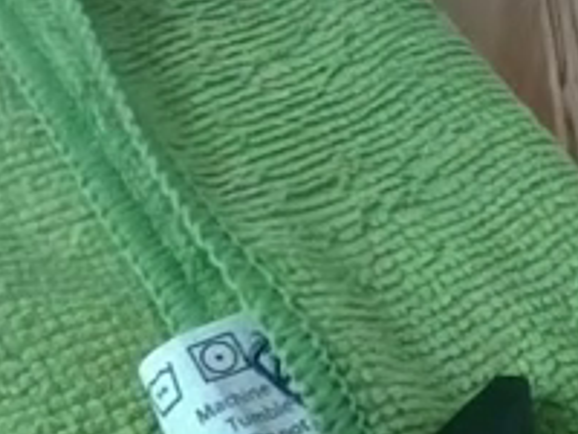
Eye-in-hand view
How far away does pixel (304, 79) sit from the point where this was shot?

5.4 inches or so.

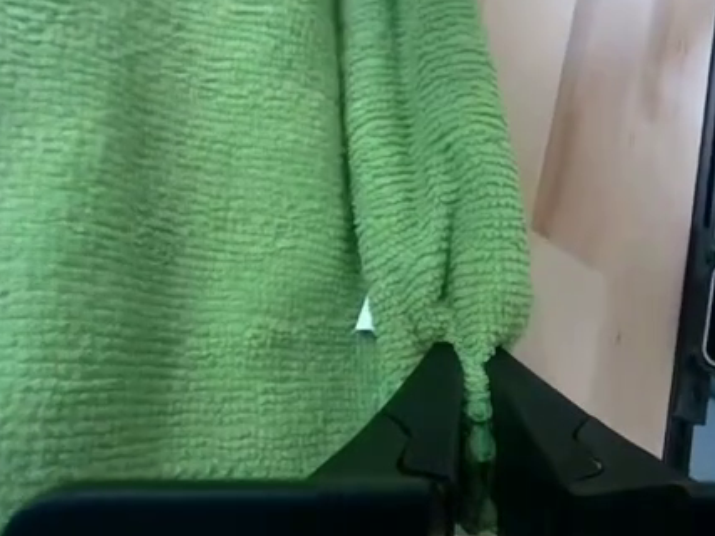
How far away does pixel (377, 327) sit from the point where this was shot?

4.3 inches or so.

